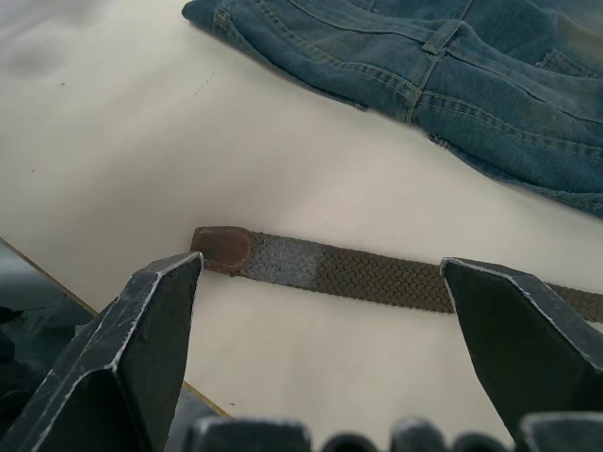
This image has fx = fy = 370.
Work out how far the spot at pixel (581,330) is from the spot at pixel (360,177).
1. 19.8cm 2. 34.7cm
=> 1
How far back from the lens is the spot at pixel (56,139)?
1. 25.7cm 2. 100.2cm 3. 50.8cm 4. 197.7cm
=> 1
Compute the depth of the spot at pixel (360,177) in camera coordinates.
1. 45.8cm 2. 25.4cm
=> 2
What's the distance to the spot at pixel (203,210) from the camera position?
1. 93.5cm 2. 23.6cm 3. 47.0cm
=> 2
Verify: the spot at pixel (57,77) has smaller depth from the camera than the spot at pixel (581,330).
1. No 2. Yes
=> 1
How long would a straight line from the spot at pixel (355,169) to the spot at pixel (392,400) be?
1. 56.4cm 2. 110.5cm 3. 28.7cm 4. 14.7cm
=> 4
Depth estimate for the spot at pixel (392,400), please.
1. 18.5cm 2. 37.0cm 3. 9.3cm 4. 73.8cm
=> 1
